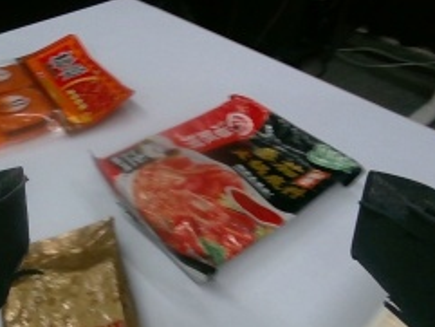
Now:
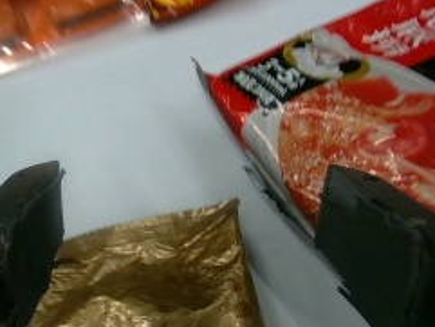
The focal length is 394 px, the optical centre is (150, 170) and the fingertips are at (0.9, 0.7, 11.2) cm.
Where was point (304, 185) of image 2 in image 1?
[146, 207]
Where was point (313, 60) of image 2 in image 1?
[152, 150]
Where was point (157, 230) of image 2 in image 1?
[71, 238]
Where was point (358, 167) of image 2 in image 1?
[169, 196]
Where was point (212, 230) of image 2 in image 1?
[100, 233]
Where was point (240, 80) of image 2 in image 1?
[114, 160]
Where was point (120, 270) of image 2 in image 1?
[50, 261]
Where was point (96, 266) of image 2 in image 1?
[36, 262]
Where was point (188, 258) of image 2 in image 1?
[89, 251]
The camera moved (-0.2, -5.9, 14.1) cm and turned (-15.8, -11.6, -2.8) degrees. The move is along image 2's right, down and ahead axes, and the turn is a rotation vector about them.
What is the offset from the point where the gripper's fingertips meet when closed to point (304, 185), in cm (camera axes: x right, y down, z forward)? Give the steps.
Match in image 1: (146, 207)
Lens distortion: small
Without the rotation = (146, 207) rotated by (15.8, 11.6, 2.8) degrees = (229, 99)
Disparity in y = 99 − 185 = -86 px
Pixels from centre = 99 − 170 = -71 px
Depth = (focal length × move down − pixels from centre × move ahead) / disparity = (394 × (-5.9) − (-71) × 14.1) / (-86) = (-2324.6 − (-1001.1)) / (-86) = -1323.5 / (-86) = 15.4 cm
Right of the camera = (x − centre x) × depth / focal length = (304 − 150) × 15.4 / 394 = 6.0 cm
Down from the camera = (y − centre y) × depth / focal length = (185 − 170) × 15.4 / 394 = 0.6 cm
Offset = (right, down, depth) − fingertips = (6.0, 0.6, 15.4) − (0.9, 0.7, 11.2) = (5.1, -0.1, 4.2) cm
Between the fingers? no
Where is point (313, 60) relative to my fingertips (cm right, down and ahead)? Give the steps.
Match in image 1: (152, 150)
Lens distortion: small
Without the rotation = (152, 150) rotated by (15.8, 11.6, 2.8) degrees = (240, 37)
Disparity in x = 240 − 313 = -73 px
Pixels from centre = 240 − 150 = 90 px
Depth = (focal length × move right − pixels from centre × move ahead) / disparity = (394 × (-0.2) − 90 × 14.1) / (-73) = (-78.8 − 1269) / (-73) = -1347.8 / (-73) = 18.5 cm
Right of the camera = (x − centre x) × depth / focal length = (313 − 150) × 18.5 / 394 = 7.7 cm
Down from the camera = (y − centre y) × depth / focal length = (60 − 170) × 18.5 / 394 = -5.2 cm
Offset = (right, down, depth) − fingertips = (7.7, -5.2, 18.5) − (0.9, 0.7, 11.2) = (6.8, -5.9, 7.3) cm
Between the fingers? no
